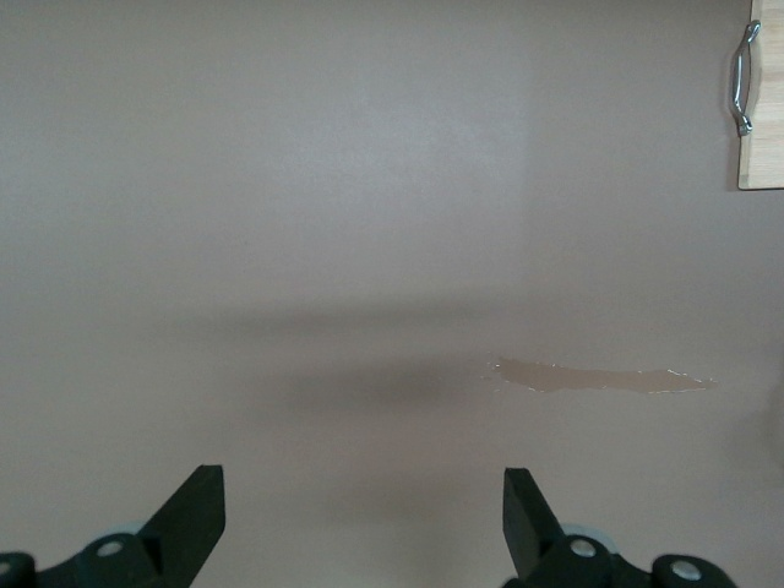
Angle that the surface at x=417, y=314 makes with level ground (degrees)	0°
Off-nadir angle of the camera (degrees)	10°
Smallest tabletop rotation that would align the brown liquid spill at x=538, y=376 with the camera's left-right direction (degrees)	5°
